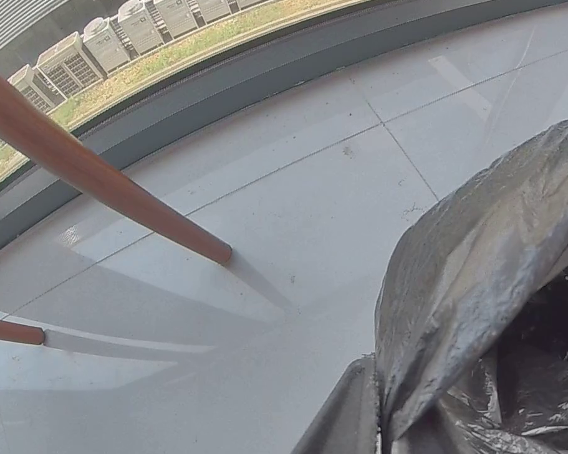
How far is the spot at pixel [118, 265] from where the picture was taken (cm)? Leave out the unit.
47.4
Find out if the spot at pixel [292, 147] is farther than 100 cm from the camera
No.
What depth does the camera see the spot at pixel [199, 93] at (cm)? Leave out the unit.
49.3
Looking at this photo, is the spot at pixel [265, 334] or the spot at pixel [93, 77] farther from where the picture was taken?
spot at pixel [93, 77]
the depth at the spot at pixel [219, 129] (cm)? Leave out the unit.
52.1
